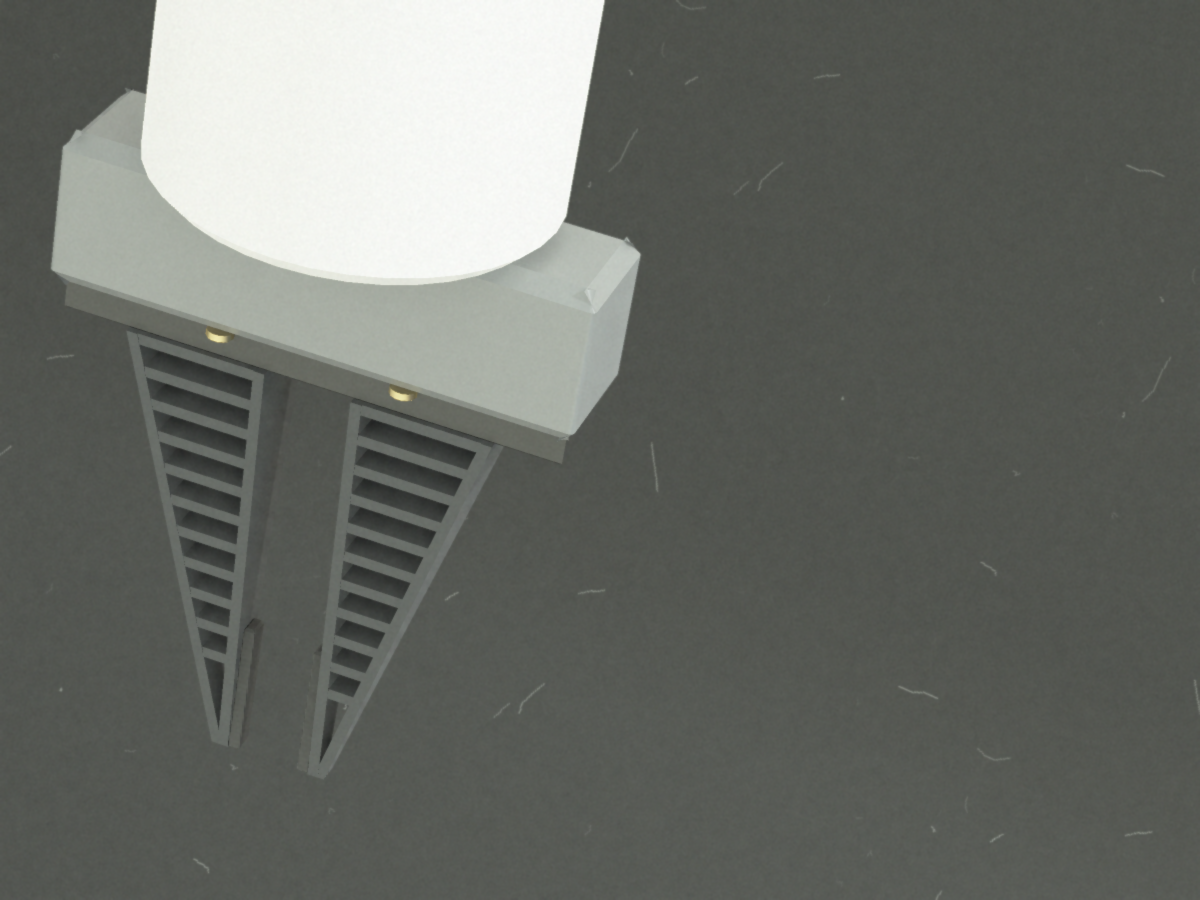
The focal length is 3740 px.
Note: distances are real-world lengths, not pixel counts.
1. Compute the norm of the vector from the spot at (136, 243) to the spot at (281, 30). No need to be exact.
About 7 centimetres
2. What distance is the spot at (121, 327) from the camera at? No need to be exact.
About 172 centimetres
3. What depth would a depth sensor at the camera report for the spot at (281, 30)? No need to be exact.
About 58 centimetres
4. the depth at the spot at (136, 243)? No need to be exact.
About 64 centimetres
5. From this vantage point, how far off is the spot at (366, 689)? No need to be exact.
About 67 centimetres
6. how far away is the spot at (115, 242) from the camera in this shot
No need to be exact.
About 64 centimetres
